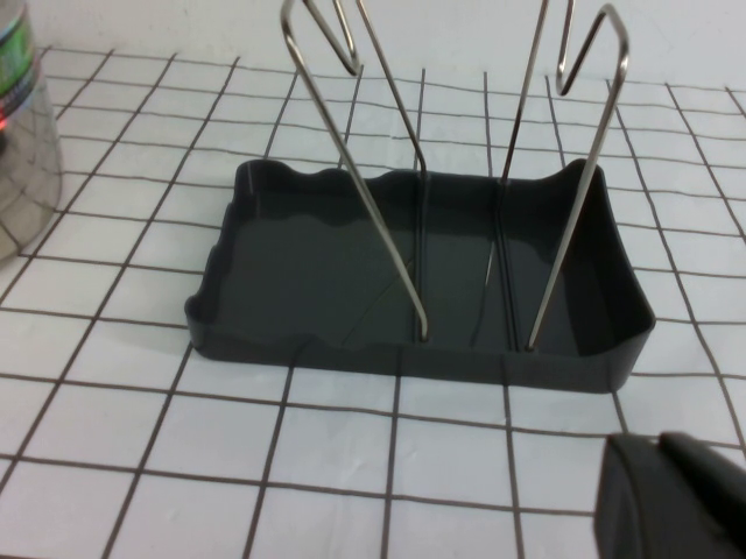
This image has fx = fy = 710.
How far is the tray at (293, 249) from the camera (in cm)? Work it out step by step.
Actual span ≈ 20.7 cm
Edges: (215, 244), (637, 280)
Apparent span = sqrt((637 - 215)^2 + (280 - 244)^2) = 424 px
Depth = focal length * actual span / apparent span = 710 * 20.7 / 424 = 34.7 cm
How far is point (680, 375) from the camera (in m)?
0.33
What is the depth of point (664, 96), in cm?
53.6
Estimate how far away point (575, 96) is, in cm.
52.9
